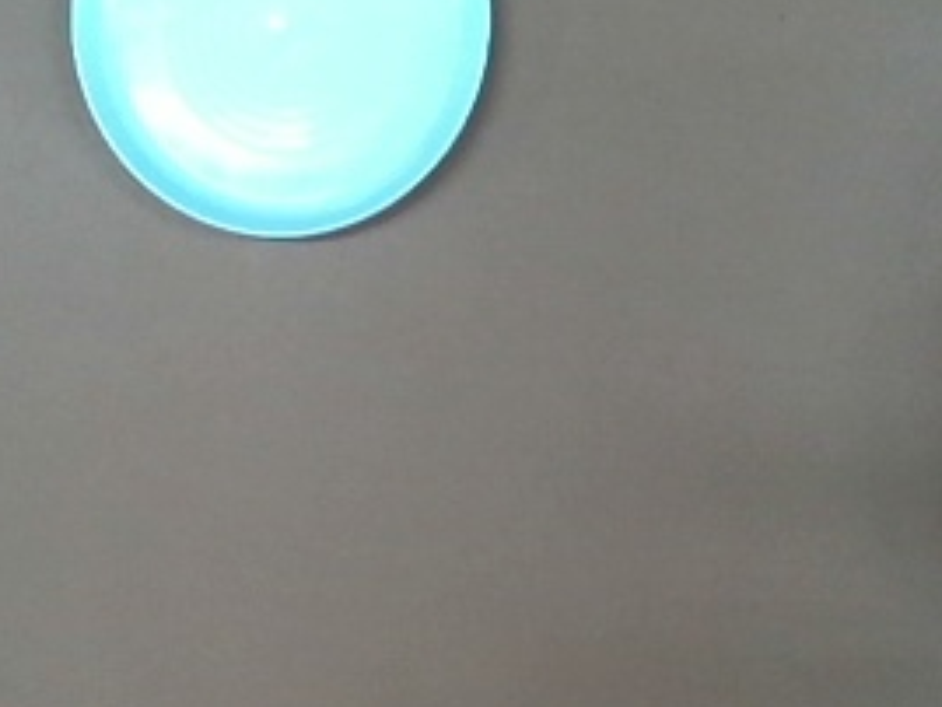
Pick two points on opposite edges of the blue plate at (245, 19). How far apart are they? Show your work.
Real span ≈ 18.7 cm
Edges: (71, 19), (488, 19)
Apparent span = 488 − 71 = 417 px
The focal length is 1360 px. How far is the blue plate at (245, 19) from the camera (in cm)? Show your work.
Depth = focal length × real span ÷ apparent span = 1360 × 18.7 ÷ 417 = 61.0 cm
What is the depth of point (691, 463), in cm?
63.7
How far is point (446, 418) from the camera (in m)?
0.640
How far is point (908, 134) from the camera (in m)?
0.608
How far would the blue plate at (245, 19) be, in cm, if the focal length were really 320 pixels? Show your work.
Depth = focal length × real span ÷ apparent span = 320 × 18.7 ÷ 417 = 14.4 cm
